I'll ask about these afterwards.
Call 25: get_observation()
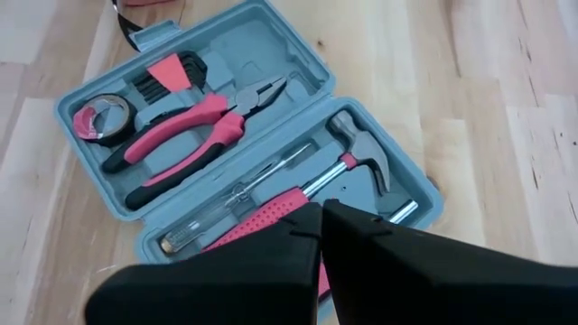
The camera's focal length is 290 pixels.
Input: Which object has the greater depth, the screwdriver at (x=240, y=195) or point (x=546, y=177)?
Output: Point (x=546, y=177).
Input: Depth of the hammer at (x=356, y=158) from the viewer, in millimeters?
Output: 232 mm.
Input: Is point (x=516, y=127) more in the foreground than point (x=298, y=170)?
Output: No.
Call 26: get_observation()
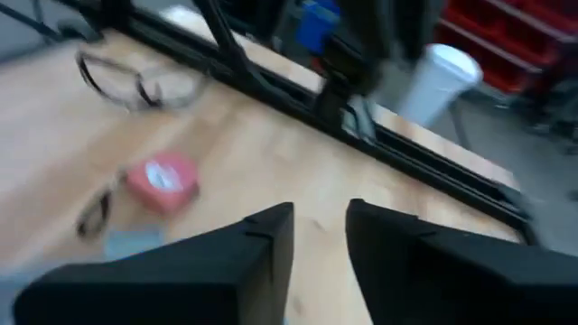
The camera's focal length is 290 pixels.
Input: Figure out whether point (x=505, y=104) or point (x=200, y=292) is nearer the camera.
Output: Point (x=200, y=292).
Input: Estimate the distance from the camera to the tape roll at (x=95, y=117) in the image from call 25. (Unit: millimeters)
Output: 234 mm.
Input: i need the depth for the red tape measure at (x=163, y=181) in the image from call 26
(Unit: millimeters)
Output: 285 mm.
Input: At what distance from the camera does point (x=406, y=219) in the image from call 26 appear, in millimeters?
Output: 79 mm.
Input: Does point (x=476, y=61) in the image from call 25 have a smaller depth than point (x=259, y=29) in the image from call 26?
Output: Yes.
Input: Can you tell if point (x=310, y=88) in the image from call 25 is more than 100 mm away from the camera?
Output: Yes.
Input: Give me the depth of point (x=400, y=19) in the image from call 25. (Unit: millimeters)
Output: 309 mm.
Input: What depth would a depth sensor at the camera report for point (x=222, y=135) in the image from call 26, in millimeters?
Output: 380 mm.
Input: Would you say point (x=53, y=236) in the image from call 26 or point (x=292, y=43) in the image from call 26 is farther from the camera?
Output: Point (x=292, y=43) in the image from call 26.
